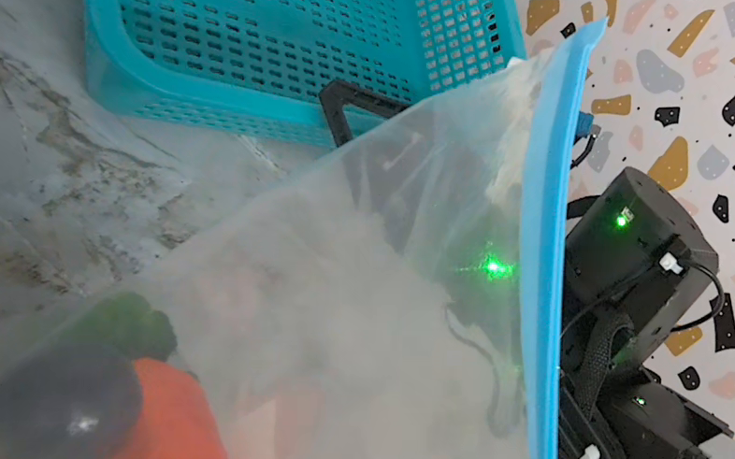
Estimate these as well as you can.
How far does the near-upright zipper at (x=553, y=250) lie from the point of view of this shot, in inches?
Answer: 4.2 inches
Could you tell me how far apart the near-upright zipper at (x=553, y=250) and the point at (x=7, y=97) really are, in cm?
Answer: 37.0 centimeters
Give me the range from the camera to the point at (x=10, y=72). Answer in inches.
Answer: 15.9 inches
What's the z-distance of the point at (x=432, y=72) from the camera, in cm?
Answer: 61.4 centimeters
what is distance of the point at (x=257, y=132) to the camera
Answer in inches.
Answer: 19.2 inches
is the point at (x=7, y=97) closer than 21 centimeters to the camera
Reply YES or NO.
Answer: NO
